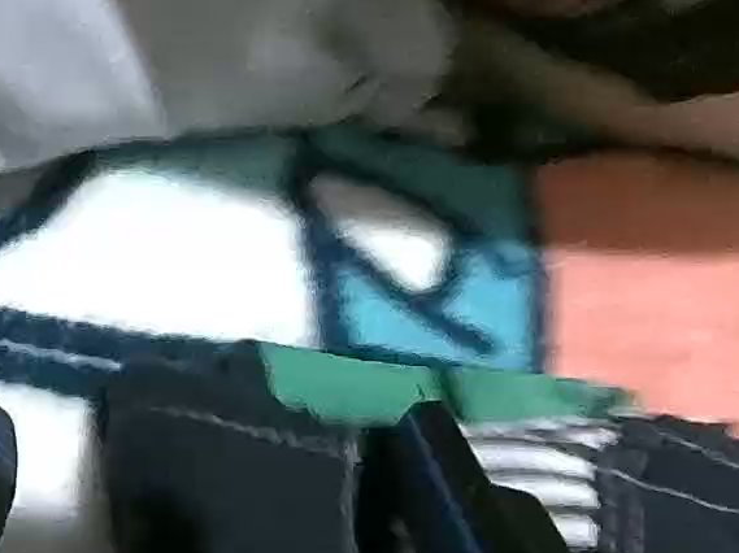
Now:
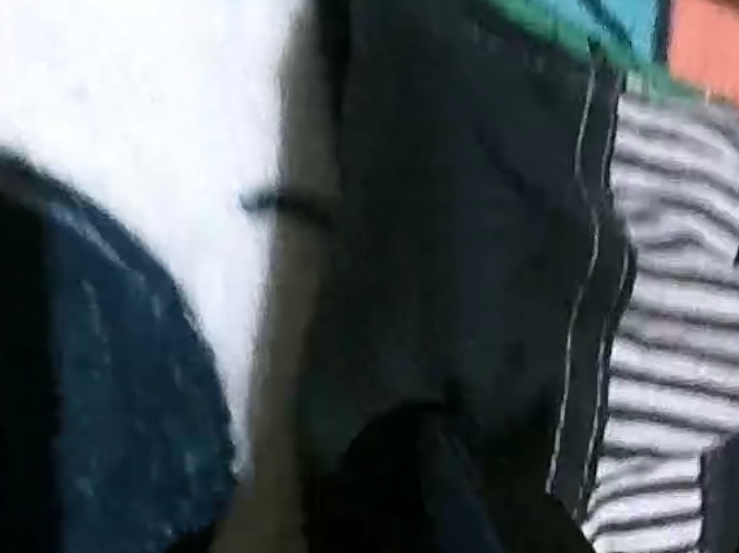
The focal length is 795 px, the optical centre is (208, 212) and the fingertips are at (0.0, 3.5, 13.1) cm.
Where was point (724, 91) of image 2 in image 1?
[619, 360]
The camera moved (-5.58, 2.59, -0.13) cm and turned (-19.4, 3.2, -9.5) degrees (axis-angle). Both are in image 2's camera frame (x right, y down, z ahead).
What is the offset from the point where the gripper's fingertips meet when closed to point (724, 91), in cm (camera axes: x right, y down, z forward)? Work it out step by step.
In image 1: (619, 360)
Lens distortion: too large to triangulate
Depth ≈ 19.9 cm
Right of the camera ≈ 15.4 cm
Down from the camera ≈ -3.6 cm
From the fingertips = (right, down, depth) - fingertips = (15.4, -3.6, 19.9) - (0.0, 3.5, 13.1) = (15.4, -7.1, 6.8) cm
Would closing now pinch that exact spot? no
